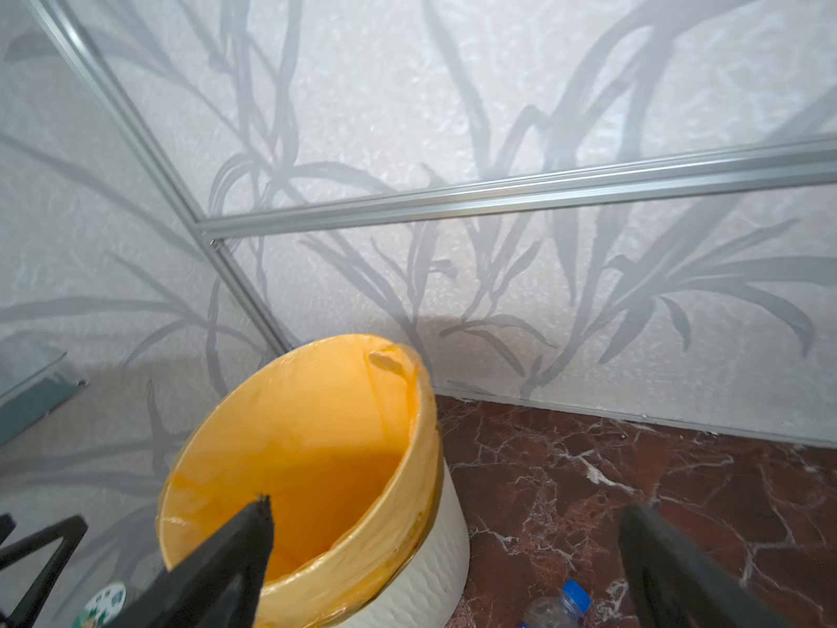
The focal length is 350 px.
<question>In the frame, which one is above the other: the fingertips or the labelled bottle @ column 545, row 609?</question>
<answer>the fingertips</answer>
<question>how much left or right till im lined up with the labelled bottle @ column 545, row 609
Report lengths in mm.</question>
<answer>right: 120 mm</answer>
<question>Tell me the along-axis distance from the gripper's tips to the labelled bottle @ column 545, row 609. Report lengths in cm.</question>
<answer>14.9 cm</answer>
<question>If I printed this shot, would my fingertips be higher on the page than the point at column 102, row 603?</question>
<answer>yes</answer>
